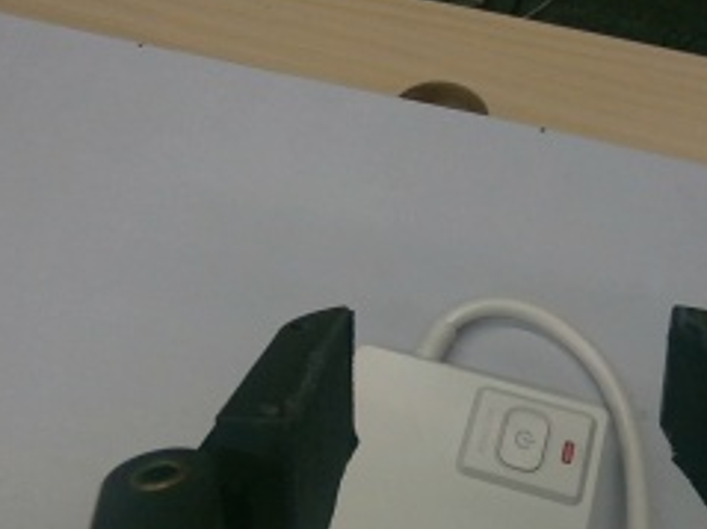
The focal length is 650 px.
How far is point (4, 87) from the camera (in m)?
0.299
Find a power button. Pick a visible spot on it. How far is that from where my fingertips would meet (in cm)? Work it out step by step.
Where the fingertips would meet: at (502, 352), depth ≈ 11.2 cm
Power button: at (525, 429), depth ≈ 19.8 cm
Forward = object depth - fingertip depth = 19.8 - 11.2 = 8.6 cm
Right of the fingertips ≈ 1.4 cm
Down from the fingertips ≈ 2.9 cm
Distance = sqrt(forward^2 + right^2 + down^2) = sqrt(8.6^2 + 1.4^2 + 2.9^2) = 9.2 cm
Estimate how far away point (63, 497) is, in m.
0.213
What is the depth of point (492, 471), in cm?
19.3
